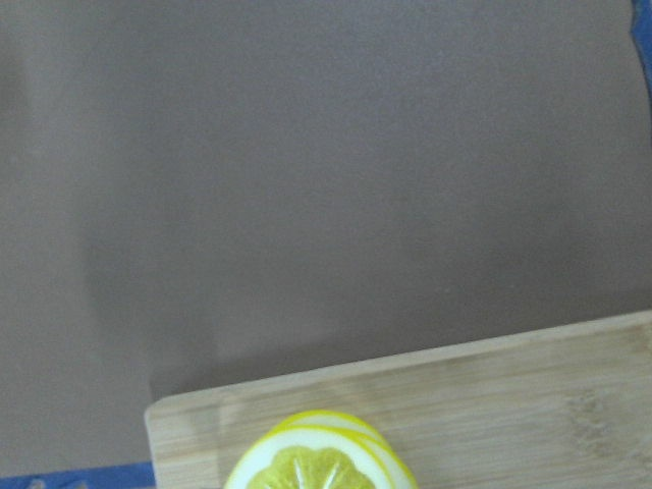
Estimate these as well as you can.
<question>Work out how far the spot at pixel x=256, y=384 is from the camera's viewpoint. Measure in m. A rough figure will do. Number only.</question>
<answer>0.18</answer>
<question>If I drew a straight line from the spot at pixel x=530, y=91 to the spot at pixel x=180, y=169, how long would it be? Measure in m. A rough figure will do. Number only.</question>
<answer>0.14</answer>
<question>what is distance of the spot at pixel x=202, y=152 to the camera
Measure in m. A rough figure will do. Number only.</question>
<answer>0.20</answer>
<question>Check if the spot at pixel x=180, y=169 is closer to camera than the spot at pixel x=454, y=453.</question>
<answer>No</answer>
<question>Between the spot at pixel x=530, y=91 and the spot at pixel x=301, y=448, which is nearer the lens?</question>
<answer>spot at pixel x=301, y=448</answer>
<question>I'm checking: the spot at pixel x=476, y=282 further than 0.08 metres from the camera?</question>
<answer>Yes</answer>
